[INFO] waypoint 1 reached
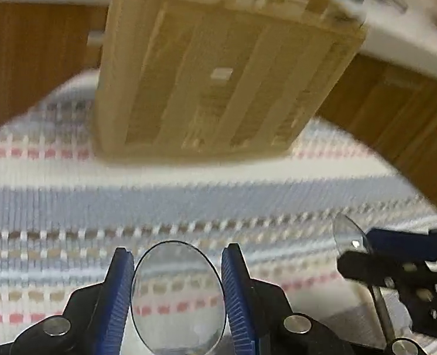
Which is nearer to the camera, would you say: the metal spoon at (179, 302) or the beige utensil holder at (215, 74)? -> the metal spoon
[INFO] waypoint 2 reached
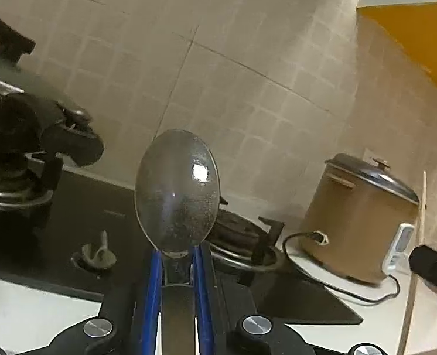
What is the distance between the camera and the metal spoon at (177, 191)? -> roughly 117mm
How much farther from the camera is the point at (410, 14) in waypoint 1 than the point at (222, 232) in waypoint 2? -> 174mm
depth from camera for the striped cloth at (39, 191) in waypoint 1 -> roughly 230mm
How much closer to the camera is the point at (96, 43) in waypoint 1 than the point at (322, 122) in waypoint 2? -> 665mm
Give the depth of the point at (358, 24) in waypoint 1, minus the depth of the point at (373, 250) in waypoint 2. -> -474mm
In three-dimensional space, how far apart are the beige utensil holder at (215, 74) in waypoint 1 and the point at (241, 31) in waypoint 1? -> roughly 35mm
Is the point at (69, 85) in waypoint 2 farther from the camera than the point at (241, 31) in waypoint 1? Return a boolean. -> true
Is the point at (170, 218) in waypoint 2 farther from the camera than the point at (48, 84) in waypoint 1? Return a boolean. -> false
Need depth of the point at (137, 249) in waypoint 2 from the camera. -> roughly 464mm
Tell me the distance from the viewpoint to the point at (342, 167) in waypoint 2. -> roughly 775mm
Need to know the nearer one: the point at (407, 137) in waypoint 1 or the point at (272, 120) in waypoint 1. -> the point at (272, 120) in waypoint 1
